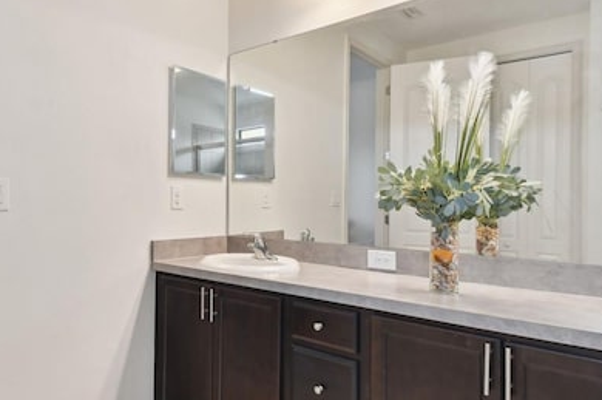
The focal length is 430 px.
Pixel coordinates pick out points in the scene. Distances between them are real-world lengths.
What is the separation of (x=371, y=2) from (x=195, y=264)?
4.70 feet

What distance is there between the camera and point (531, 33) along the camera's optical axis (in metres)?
1.71

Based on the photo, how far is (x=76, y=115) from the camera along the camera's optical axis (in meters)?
1.67

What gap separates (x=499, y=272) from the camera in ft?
5.69

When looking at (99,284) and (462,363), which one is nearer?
(462,363)

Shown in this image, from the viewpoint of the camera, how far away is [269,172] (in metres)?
2.39

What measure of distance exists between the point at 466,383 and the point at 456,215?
52cm

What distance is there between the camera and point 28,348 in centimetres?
152

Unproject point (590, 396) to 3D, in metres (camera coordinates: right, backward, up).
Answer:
(0.68, -1.17, -0.47)

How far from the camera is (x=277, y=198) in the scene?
2.35m

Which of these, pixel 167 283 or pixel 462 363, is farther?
pixel 167 283

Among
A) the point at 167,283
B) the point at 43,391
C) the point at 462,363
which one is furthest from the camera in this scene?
the point at 167,283

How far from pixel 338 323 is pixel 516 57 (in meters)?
1.16

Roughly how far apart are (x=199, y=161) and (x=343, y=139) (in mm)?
756

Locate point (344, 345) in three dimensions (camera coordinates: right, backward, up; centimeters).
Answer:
(14, -150, -49)

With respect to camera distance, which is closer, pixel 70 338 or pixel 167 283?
pixel 70 338

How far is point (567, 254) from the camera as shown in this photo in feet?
5.40

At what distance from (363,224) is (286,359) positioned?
2.37ft

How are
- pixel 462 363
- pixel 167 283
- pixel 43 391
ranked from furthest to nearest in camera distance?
pixel 167 283
pixel 43 391
pixel 462 363

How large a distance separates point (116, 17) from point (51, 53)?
0.39m

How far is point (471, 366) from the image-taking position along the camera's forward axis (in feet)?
4.25

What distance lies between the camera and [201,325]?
6.14ft

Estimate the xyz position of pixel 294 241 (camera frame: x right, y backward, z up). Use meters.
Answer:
(-0.05, -2.27, -0.22)
